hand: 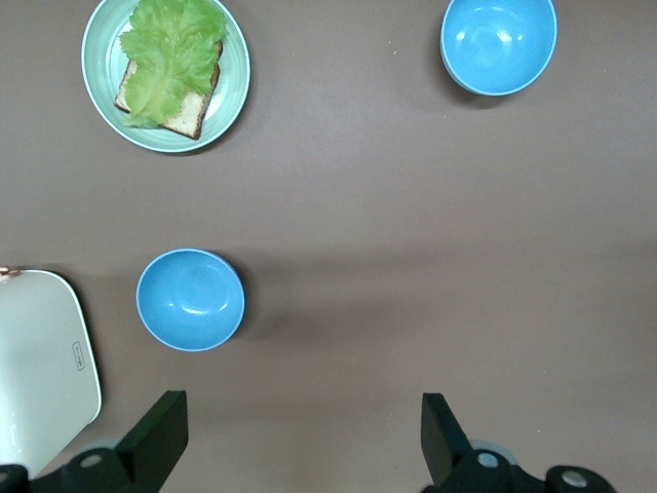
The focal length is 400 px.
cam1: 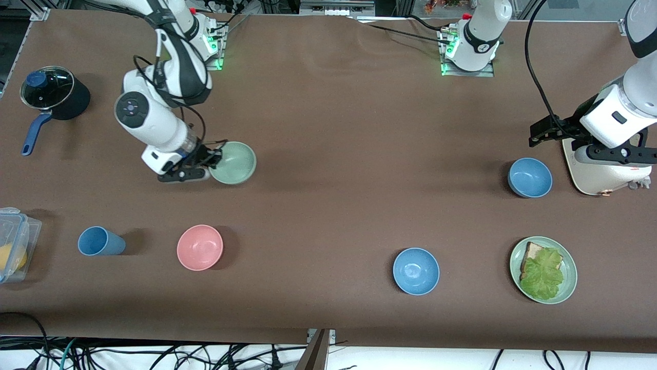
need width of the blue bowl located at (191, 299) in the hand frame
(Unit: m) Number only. 0.134
